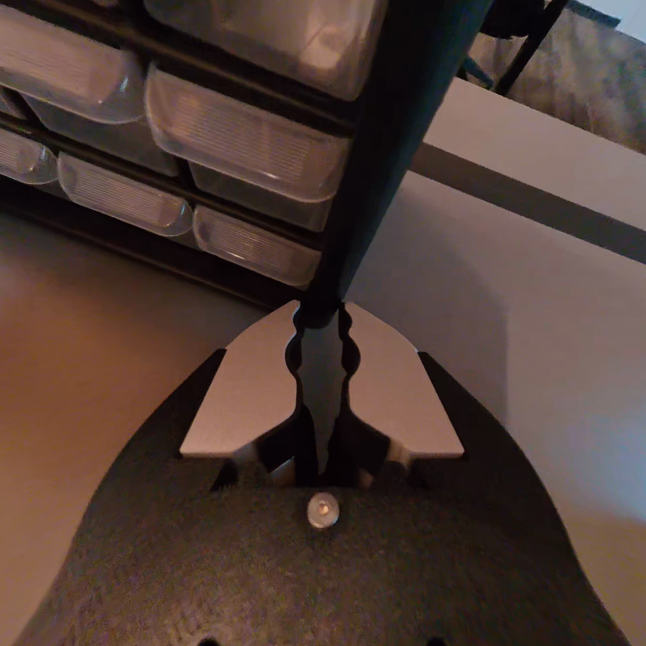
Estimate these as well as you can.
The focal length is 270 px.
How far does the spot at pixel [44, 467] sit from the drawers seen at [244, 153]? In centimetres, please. 15.4
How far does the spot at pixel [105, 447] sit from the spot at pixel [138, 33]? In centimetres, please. 15.0
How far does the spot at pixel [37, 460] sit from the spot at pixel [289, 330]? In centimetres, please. 12.6
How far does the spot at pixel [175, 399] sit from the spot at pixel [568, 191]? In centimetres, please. 37.5
